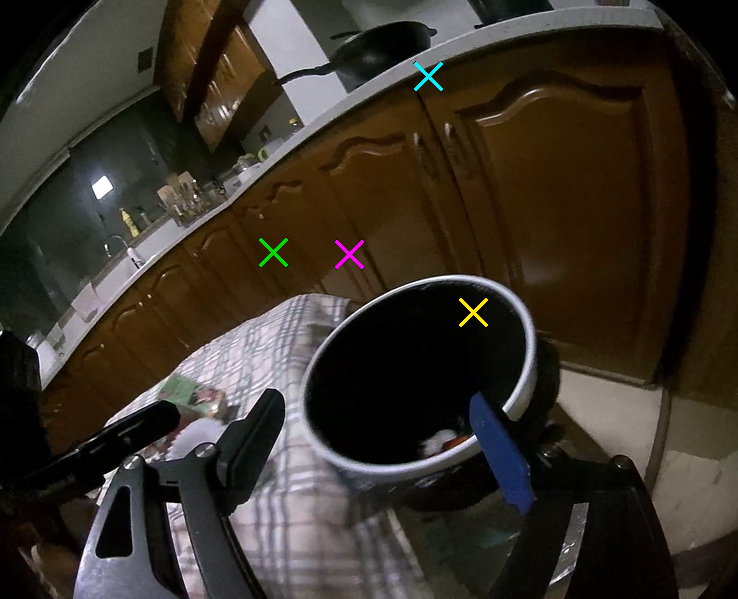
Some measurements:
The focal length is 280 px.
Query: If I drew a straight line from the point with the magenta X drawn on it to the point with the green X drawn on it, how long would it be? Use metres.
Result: 0.655
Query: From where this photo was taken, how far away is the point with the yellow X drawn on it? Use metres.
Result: 0.275
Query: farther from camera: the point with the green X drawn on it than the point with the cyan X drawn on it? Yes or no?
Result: yes
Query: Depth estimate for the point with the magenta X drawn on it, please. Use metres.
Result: 0.949
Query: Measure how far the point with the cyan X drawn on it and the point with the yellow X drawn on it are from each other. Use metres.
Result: 0.420
